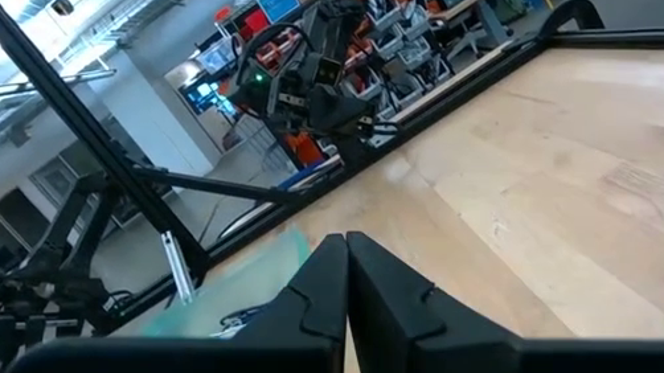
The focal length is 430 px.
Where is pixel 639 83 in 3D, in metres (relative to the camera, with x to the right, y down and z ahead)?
(0.331, -0.111, 0.482)

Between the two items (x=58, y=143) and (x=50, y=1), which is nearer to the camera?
(x=50, y=1)

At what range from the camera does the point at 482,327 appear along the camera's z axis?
63 mm

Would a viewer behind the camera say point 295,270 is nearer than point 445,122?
Yes

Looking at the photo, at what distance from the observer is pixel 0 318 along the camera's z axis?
0.727 metres

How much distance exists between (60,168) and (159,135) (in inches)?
46.89

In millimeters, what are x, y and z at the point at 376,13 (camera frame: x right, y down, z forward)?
(227, -903, 2232)

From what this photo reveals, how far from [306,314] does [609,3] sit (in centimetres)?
399.5

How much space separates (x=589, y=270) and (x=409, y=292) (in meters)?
0.303

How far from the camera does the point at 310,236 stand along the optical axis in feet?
2.186

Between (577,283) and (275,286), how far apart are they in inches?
14.45

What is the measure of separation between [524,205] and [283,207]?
0.461m

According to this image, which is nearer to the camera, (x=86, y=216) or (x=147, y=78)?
(x=86, y=216)

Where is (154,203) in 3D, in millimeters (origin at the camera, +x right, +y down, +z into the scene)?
(-325, 30, 756)

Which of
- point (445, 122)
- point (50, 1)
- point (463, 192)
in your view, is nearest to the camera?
point (463, 192)

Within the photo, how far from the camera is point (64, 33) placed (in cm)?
395.2

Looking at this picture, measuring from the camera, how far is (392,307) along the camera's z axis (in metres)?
0.068

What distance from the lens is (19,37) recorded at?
65.3 cm

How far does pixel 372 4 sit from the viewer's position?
2.219 meters

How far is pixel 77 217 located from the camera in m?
0.862

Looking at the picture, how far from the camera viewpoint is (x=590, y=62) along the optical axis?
0.597 metres

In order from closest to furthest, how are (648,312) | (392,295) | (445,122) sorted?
1. (392,295)
2. (648,312)
3. (445,122)

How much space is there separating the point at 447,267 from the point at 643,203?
0.527ft
